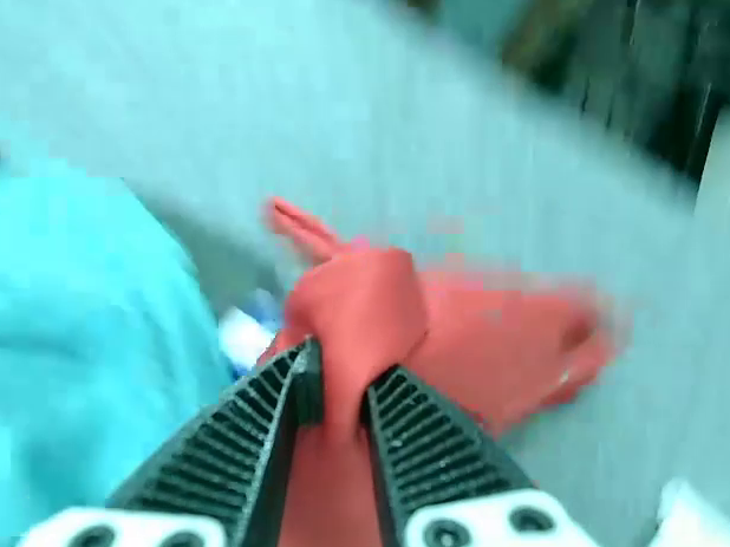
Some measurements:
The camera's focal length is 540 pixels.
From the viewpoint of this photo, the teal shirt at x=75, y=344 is 227 millimetres away.
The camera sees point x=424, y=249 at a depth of 319 millimetres.
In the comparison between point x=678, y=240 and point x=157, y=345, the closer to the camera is point x=157, y=345.
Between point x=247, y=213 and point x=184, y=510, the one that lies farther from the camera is point x=247, y=213.
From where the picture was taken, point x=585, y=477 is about 306 millimetres away.
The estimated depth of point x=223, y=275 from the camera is 286 millimetres.
